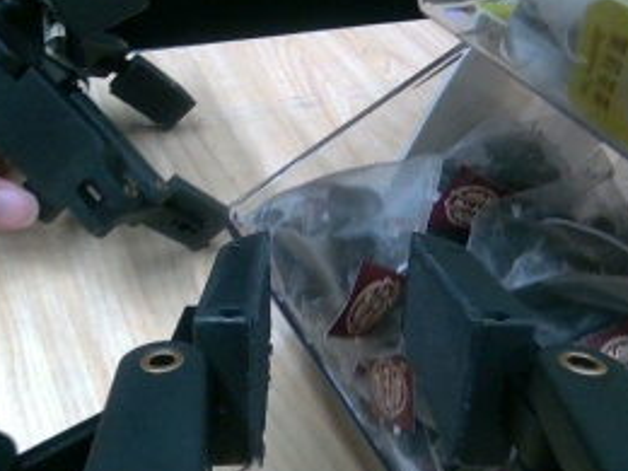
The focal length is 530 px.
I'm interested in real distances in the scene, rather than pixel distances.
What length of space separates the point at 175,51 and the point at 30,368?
0.775 ft

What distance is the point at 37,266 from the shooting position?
0.705ft

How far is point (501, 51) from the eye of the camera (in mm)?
116

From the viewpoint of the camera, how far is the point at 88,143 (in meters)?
0.17

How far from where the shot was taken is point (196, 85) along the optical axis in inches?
12.74

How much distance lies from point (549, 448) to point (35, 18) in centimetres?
18.5

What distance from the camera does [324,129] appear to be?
1.028 feet

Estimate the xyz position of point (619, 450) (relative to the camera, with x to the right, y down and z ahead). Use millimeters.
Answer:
(32, 23, 56)

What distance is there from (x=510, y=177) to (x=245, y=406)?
0.11 metres

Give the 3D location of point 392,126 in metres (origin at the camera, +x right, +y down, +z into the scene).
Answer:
(0.024, -0.034, 0.167)

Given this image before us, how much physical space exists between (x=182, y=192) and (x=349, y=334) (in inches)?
3.63

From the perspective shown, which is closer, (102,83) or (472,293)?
(472,293)

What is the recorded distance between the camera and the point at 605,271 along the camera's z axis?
0.13m

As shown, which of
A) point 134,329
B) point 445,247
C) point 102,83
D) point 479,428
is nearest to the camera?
point 479,428

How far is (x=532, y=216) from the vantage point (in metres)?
0.14

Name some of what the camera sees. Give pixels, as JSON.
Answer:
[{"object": "box wall", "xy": [346, 394]}]

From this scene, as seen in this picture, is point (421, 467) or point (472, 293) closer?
point (472, 293)

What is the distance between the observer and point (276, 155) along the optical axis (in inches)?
11.38
